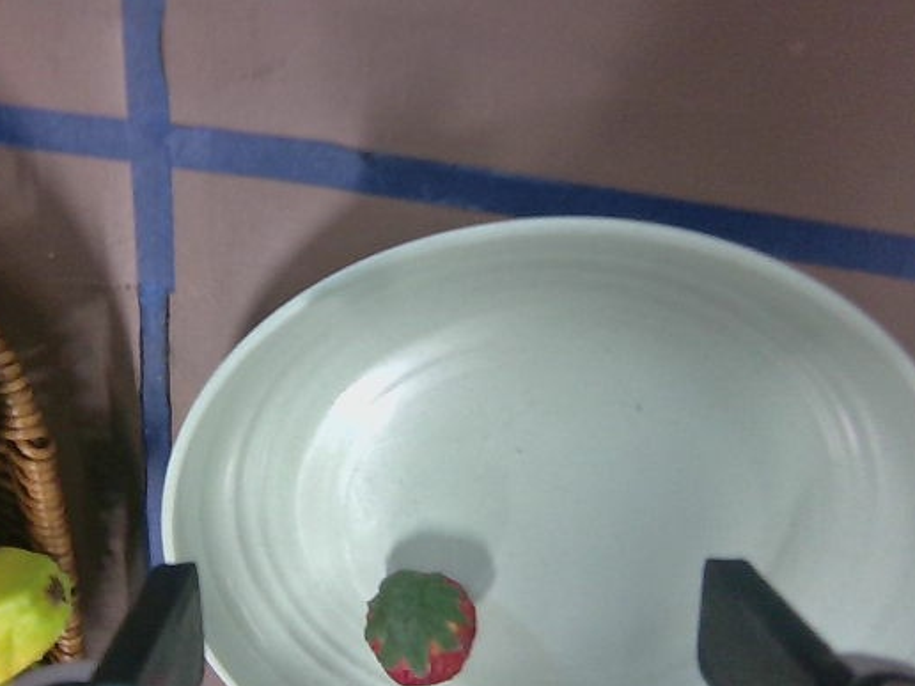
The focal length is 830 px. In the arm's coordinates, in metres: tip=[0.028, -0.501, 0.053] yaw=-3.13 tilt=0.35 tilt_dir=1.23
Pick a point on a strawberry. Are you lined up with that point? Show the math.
Strawberry: at (419, 614)
Where the gripper would land: (466, 412)
Gap right in the picture ≈ -0.011 m
Gap up in the picture ≈ -0.054 m
Picture right, in the arm's axes = (cos(yaw), sin(yaw)) = (cos(-3.13), sin(-3.13)) = (-1.000, -0.012)
Picture up, in the arm's axes = (-sin(yaw), cos(yaw)) = (0.012, -1.000)
Move = gap right * picture right + gap up * picture up = -0.011 * (-1.000, -0.012) + (-0.054) * (0.012, -1.000) = (0.010, 0.054) m
New position = tip + move = (0.028, -0.501) + (0.010, 0.054) = (0.038, -0.447) m
Distance to move = sqrt(0.010^2 + 0.054^2) = 0.055 m
Lined up (within 0.02 m)? 0.055 >= 0.02, so no
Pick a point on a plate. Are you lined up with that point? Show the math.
Plate: at (561, 410)
Where the gripper would land: (466, 412)
Gap right in the picture ≈ 0.023 m
Gap up in the picture ≈ 0.002 m
Picture right, in the arm's axes = (cos(yaw), sin(yaw)) = (cos(-3.13), sin(-3.13)) = (-1.000, -0.012)
Picture up, in the arm's axes = (-sin(yaw), cos(yaw)) = (0.012, -1.000)
Move = gap right * picture right + gap up * picture up = 0.023 * (-1.000, -0.012) + 0.002 * (0.012, -1.000) = (-0.023, -0.002) m
New position = tip + move = (0.028, -0.501) + (-0.023, -0.002) = (0.005, -0.503) m
Distance to move = sqrt((-0.023)^2 + (-0.002)^2) = 0.023 m
Lined up (within 0.02 m)? 0.023 >= 0.02, so no
